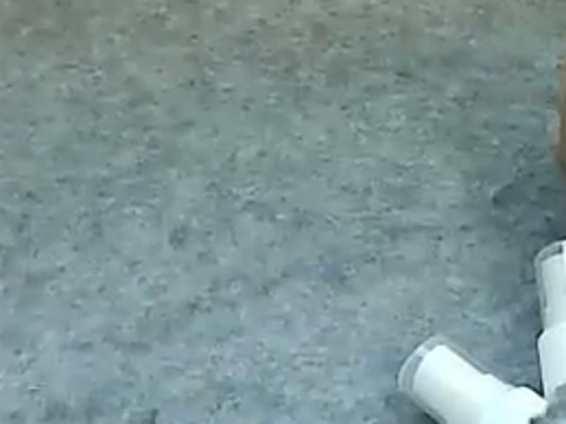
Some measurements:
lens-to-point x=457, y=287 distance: 10.8 inches.
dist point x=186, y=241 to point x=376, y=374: 2.8 inches.
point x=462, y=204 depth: 11.5 inches.
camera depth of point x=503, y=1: 13.5 inches.
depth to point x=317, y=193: 11.7 inches.
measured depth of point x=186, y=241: 11.4 inches.
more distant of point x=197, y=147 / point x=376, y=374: Point x=197, y=147.
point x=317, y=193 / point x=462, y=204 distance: 1.6 inches.
